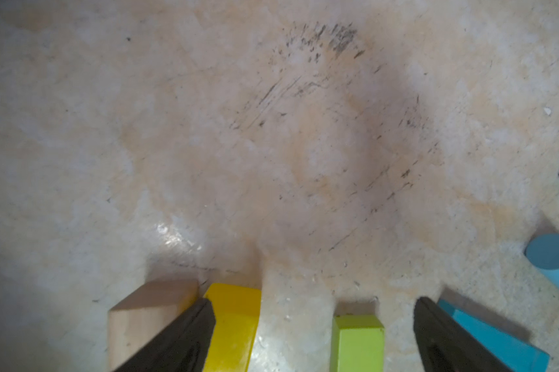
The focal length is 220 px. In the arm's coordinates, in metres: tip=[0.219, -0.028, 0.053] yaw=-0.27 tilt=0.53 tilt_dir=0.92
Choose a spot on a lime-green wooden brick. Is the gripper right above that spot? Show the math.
Lime-green wooden brick: pixel (357, 345)
Going straight down, the gripper lands at: (296, 271)
Offset right in the picture ≈ 0.034 m
Offset up in the picture ≈ -0.038 m
Picture right, in the arm's axes = (cos(yaw), sin(yaw)) = (cos(-0.27), sin(-0.27)) = (0.964, -0.267)
Picture up, in the arm's axes = (-sin(yaw), cos(yaw)) = (0.267, 0.964)
Move = offset right * picture right + offset up * picture up = 0.034 * (0.964, -0.267) + (-0.038) * (0.267, 0.964) = (0.023, -0.046) m
New position = tip + move = (0.219, -0.028) + (0.023, -0.046) = (0.242, -0.074) m
Distance to move = sqrt(0.023^2 + (-0.046)^2) = 0.051 m
Lined up (within 0.02 m)? 0.051 >= 0.02, so no
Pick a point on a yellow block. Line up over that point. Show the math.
Yellow block: pixel (235, 302)
Going straight down, the gripper lands at: (296, 271)
Offset right in the picture ≈ -0.035 m
Offset up in the picture ≈ -0.006 m
Picture right, in the arm's axes = (cos(yaw), sin(yaw)) = (cos(-0.27), sin(-0.27)) = (0.964, -0.267)
Picture up, in the arm's axes = (-sin(yaw), cos(yaw)) = (0.267, 0.964)
Move = offset right * picture right + offset up * picture up = -0.035 * (0.964, -0.267) + (-0.006) * (0.267, 0.964) = (-0.035, 0.004) m
New position = tip + move = (0.219, -0.028) + (-0.035, 0.004) = (0.184, -0.024) m
Distance to move = sqrt((-0.035)^2 + 0.004^2) = 0.035 m
Lined up before the move (within 0.02 m)? 0.035 >= 0.02, so no
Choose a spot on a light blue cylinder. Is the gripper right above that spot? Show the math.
Light blue cylinder: pixel (553, 251)
Going straight down, the gripper lands at: (296, 271)
Offset right in the picture ≈ 0.182 m
Offset up in the picture ≈ 0.007 m
Picture right, in the arm's axes = (cos(yaw), sin(yaw)) = (cos(-0.27), sin(-0.27)) = (0.964, -0.267)
Picture up, in the arm's axes = (-sin(yaw), cos(yaw)) = (0.267, 0.964)
Move = offset right * picture right + offset up * picture up = 0.182 * (0.964, -0.267) + 0.007 * (0.267, 0.964) = (0.177, -0.042) m
New position = tip + move = (0.219, -0.028) + (0.177, -0.042) = (0.396, -0.070) m
Distance to move = sqrt(0.177^2 + (-0.042)^2) = 0.182 m
Lined up (within 0.02 m)? 0.182 >= 0.02, so no
